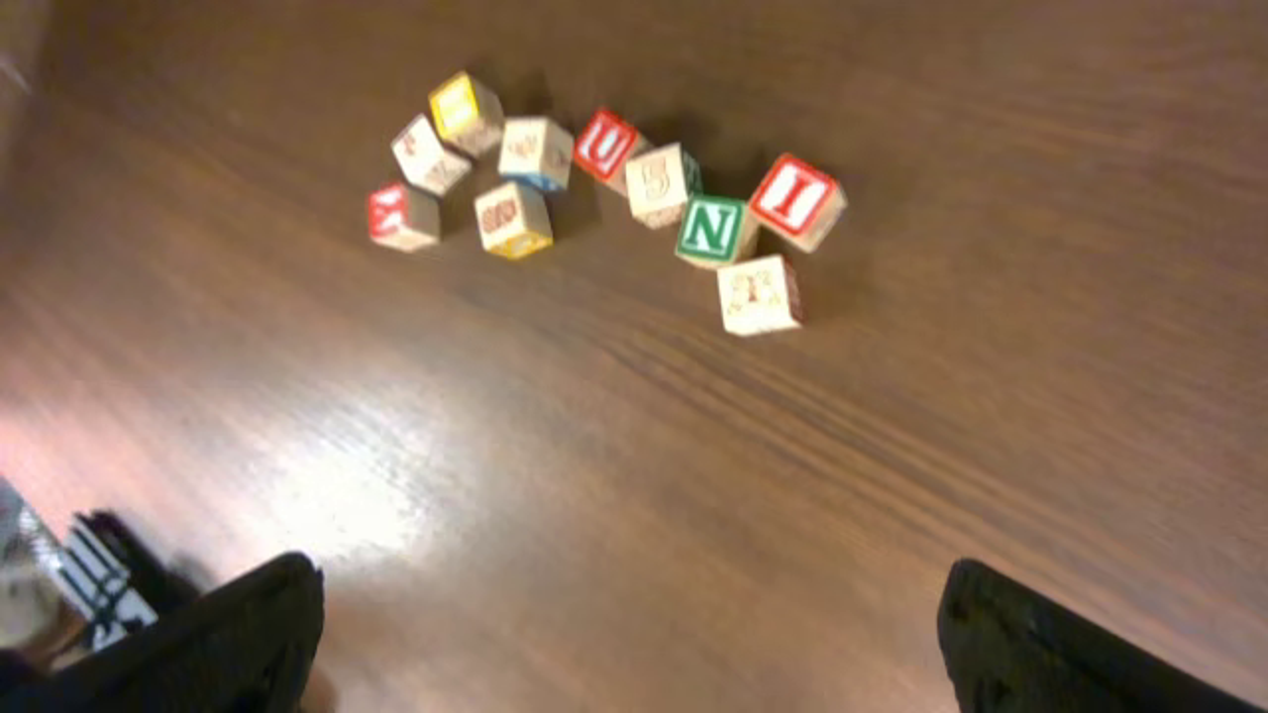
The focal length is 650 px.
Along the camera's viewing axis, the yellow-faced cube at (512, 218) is 35.5cm out.
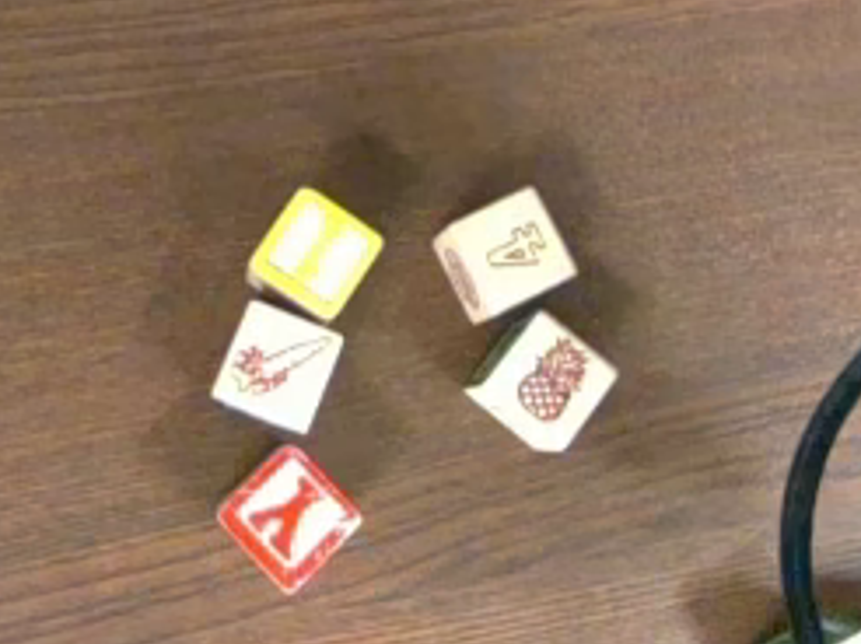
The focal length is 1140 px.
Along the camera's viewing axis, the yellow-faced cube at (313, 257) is 33.7cm out.
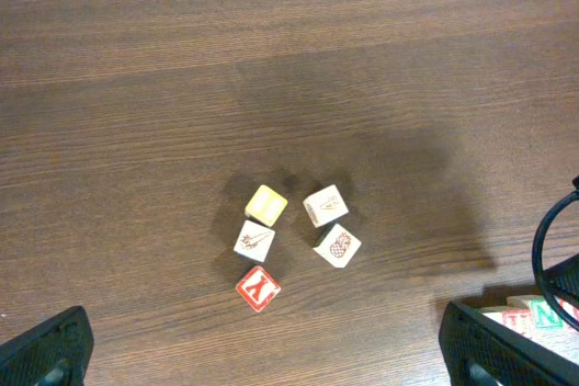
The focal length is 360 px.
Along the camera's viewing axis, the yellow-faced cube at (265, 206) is 33.7cm out.
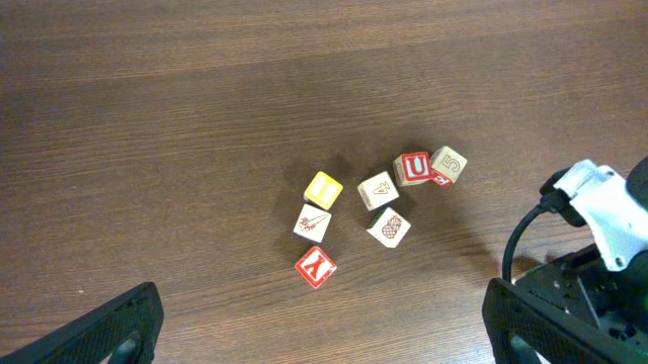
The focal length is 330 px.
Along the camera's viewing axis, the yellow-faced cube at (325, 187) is 33.8cm out.
